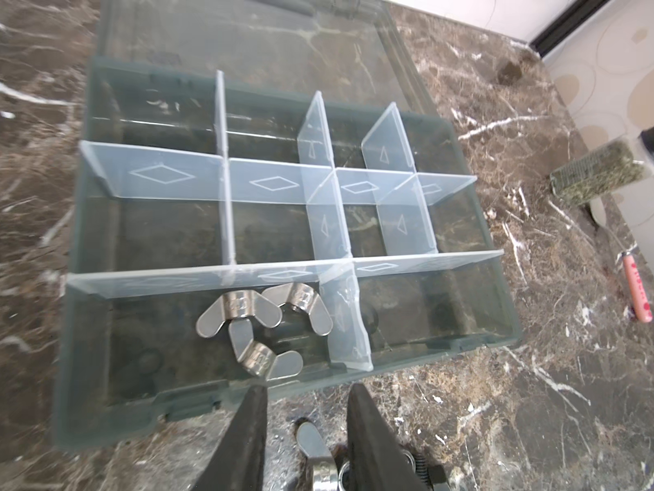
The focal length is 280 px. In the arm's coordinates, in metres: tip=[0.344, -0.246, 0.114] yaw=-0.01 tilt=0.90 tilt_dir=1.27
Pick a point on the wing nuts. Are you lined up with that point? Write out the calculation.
Wing nuts: pixel (240, 308)
Spot straight below the gripper: (250, 383)
Offset right in the picture ~ -0.012 m
Offset up in the picture ~ 0.043 m
Picture right, in the arm's axes = (cos(yaw), sin(yaw)) = (cos(-0.01), sin(-0.01)) = (1.000, -0.010)
Picture up, in the arm's axes = (-sin(yaw), cos(yaw)) = (0.010, 1.000)
Move = offset right * picture right + offset up * picture up = -0.012 * (1.000, -0.010) + 0.043 * (0.010, 1.000) = (-0.012, 0.043) m
New position = tip + move = (0.344, -0.246) + (-0.012, 0.043) = (0.332, -0.203) m
Length of the move = sqrt((-0.012)**2 + 0.043**2) = 0.045 m
Lined up (within 0.02 m)? 0.045 >= 0.02, so no
